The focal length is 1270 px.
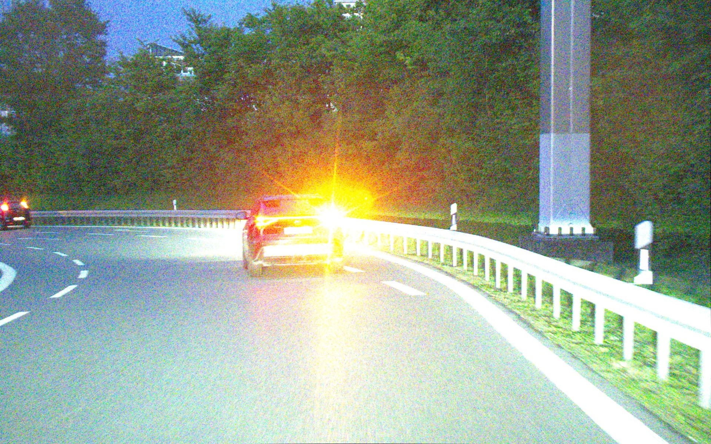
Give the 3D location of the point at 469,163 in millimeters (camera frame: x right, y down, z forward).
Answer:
(3534, -1633, 38587)

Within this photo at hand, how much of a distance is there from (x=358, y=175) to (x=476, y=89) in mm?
11888

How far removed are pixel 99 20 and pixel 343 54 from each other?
32526 mm

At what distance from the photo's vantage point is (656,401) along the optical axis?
9.41 meters

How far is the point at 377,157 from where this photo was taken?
1899 inches

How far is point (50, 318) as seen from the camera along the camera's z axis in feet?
56.0

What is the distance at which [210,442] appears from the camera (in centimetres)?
790

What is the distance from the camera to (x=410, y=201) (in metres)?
44.0

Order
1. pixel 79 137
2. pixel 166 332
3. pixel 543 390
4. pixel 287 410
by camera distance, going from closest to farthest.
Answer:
pixel 287 410 < pixel 543 390 < pixel 166 332 < pixel 79 137

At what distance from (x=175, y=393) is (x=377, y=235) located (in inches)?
1150

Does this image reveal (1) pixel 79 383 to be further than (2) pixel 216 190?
No

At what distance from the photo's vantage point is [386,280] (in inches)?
890

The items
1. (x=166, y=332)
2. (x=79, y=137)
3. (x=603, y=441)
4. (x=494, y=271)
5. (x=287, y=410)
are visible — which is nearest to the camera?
(x=603, y=441)

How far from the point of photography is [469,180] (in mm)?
39360

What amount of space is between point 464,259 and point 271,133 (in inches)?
1154

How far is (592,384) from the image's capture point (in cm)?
1043

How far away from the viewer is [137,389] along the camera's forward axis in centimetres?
1026

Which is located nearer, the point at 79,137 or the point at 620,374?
the point at 620,374

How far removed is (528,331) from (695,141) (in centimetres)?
1076

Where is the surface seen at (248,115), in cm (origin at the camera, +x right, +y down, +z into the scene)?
(-484, -471, 5883)

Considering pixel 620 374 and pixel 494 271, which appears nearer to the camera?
pixel 620 374

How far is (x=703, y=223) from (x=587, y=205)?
7.42ft

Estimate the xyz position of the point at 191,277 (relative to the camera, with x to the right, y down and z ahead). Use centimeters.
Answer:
(-319, 118, 2504)
